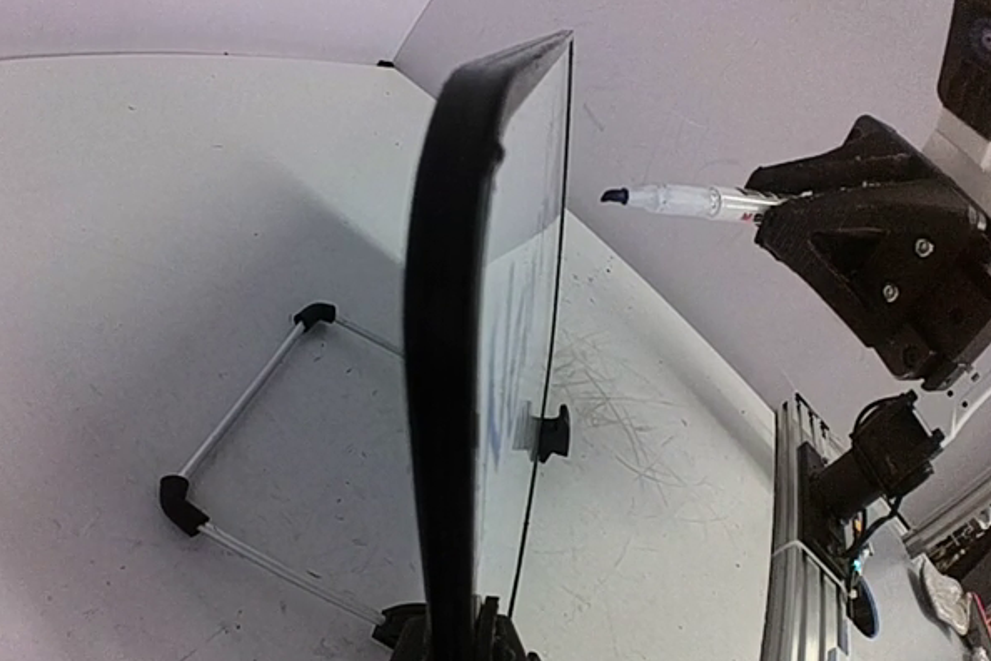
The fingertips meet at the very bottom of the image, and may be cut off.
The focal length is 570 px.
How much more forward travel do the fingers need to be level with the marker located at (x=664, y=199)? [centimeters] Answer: Around 8.8cm
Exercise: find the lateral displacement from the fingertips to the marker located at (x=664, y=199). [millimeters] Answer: 55mm to the right
